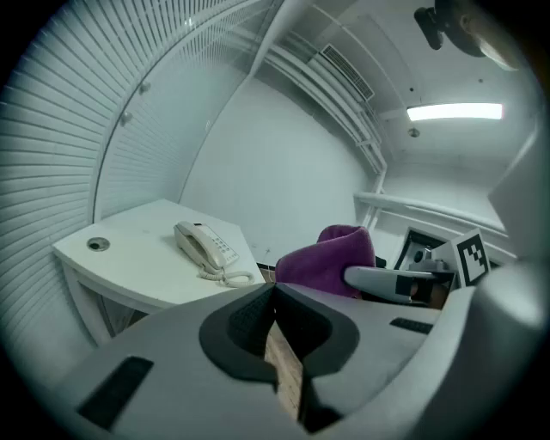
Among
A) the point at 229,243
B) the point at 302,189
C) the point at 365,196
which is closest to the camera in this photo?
the point at 229,243

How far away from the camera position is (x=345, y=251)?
129mm

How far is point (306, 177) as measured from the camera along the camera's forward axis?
190.8cm

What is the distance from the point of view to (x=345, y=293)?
13.1 centimetres

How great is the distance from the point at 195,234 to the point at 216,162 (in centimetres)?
125.0

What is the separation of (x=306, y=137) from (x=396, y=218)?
2.270 metres

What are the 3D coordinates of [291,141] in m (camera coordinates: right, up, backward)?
(0.229, 1.090, -1.658)

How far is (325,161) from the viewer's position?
1.996m

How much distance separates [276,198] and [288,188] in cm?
23.5

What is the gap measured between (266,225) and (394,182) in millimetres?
2630

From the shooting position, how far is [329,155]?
2006mm

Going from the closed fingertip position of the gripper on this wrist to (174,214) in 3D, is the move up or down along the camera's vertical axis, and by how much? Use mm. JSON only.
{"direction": "up", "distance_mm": 79}

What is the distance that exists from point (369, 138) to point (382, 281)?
2.621 m

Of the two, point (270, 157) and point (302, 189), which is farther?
point (302, 189)

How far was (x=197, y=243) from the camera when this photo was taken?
14.17 inches

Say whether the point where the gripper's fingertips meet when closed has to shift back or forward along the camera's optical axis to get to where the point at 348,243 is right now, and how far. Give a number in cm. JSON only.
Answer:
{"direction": "forward", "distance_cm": 2.0}

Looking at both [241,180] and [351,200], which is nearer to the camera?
[241,180]

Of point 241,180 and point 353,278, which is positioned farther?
point 241,180

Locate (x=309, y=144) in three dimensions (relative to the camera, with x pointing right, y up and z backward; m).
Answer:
(0.524, 1.133, -1.792)

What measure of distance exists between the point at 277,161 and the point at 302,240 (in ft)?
4.376

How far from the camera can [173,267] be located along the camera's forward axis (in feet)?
0.936

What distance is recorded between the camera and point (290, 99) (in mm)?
1480

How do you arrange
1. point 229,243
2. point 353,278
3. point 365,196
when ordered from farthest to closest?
1. point 365,196
2. point 229,243
3. point 353,278

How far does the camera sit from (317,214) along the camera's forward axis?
2184mm

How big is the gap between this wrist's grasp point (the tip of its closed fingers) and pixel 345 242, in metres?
0.077

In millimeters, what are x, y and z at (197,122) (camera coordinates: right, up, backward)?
(-603, 746, -777)

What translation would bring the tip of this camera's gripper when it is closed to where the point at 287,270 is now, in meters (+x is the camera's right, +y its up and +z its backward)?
(0.006, -0.005, -0.031)
